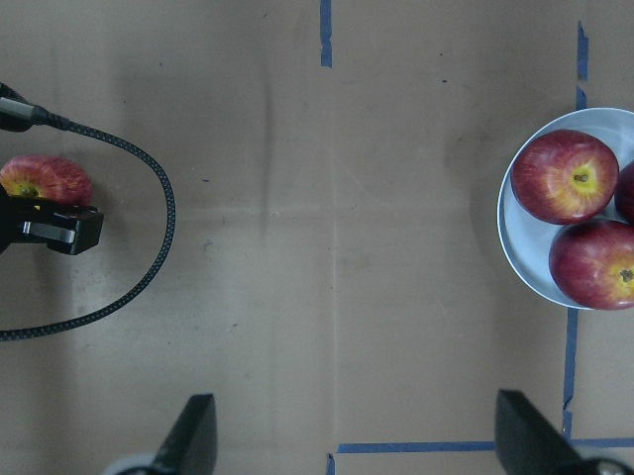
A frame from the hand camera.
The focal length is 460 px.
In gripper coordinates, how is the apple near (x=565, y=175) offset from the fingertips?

17.9 cm right / 8.6 cm up / 21.2 cm forward

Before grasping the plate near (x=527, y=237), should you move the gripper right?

yep

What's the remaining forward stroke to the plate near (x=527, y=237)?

27.2 cm

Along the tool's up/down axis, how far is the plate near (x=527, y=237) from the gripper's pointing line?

3.2 cm up

